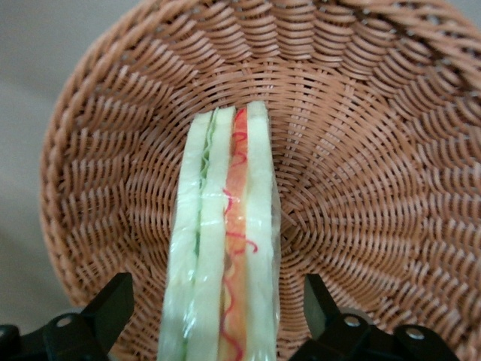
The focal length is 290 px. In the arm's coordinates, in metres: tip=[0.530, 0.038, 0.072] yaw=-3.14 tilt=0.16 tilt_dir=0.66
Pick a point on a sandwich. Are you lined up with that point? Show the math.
Sandwich: pixel (225, 240)
Spot straight below the gripper: (220, 277)
Gap right in the picture: about 0.008 m
Gap up in the picture: about 0.033 m
Picture right, in the arm's axes = (cos(yaw), sin(yaw)) = (cos(-3.14), sin(-3.14)) = (-1.000, -0.002)
Picture up, in the arm's axes = (-sin(yaw), cos(yaw)) = (0.002, -1.000)
Move = gap right * picture right + gap up * picture up = 0.008 * (-1.000, -0.002) + 0.033 * (0.002, -1.000) = (-0.008, -0.033) m
Goal = tip + move = (0.530, 0.038) + (-0.008, -0.033) = (0.522, 0.005) m
Distance to move = sqrt((-0.008)^2 + (-0.033)^2) = 0.034 m
Lined up (within 0.02 m)? 0.034 >= 0.02, so no
